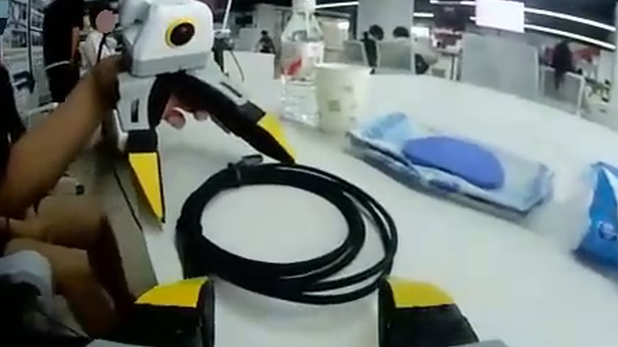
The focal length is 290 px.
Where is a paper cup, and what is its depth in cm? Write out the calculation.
Position in the image: (342, 85)
Edges: (342, 64), (342, 132)
Size in pixels = 132 - 64 = 68 px
Actual size ≈ 8.4 cm
Distance from the camera = focal length × actual size / size in pixels = 290 × 8.4 / 68 = 35.8 cm
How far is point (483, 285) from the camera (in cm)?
12.7
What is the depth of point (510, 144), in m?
0.35
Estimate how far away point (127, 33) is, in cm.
21.0
